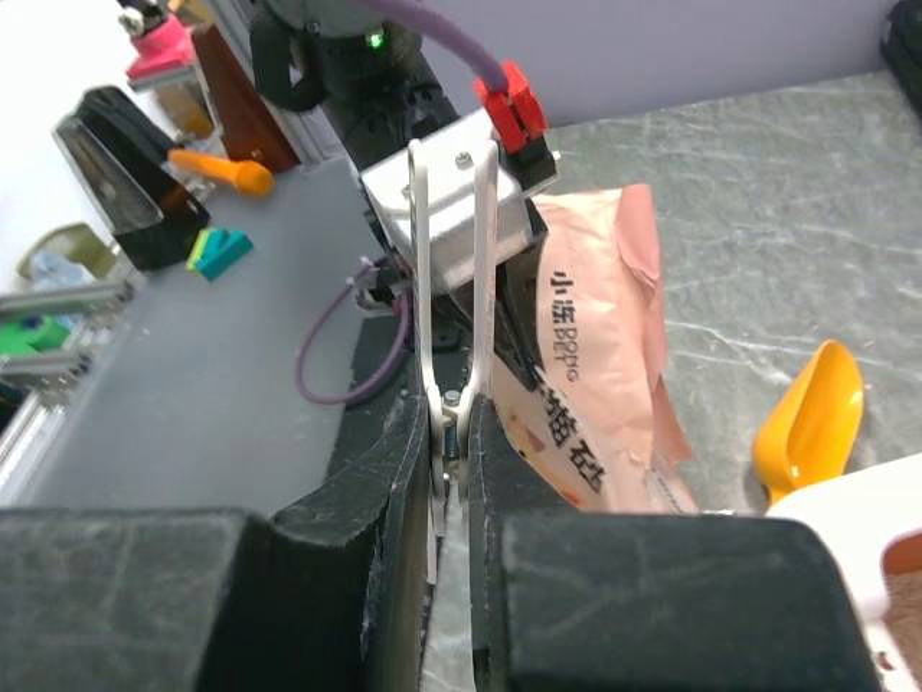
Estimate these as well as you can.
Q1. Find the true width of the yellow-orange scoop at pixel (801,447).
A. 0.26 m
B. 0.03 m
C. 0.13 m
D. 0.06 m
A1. D.

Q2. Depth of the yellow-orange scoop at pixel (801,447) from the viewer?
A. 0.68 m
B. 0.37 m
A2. B.

